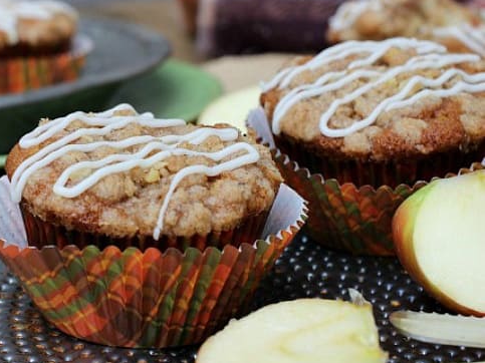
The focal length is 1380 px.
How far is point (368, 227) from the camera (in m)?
0.379
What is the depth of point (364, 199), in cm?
37.6
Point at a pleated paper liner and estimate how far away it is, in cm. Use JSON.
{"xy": [136, 276], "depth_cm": 32.7}
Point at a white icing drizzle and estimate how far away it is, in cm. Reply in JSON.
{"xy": [126, 158], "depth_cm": 33.3}
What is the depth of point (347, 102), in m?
0.376
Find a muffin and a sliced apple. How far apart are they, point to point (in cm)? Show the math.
Muffin: pixel (138, 225), depth ≈ 32.5 cm
Sliced apple: pixel (231, 108), depth ≈ 47.1 cm
Gap in the image plane ≈ 4.5 cm
Depth gap = 47.1 - 32.5 = 14.6 cm
Straight-line distance = sqrt(gap in the image plane^2 + depth gap^2) = sqrt(4.5^2 + 14.6^2) = 15.3 cm
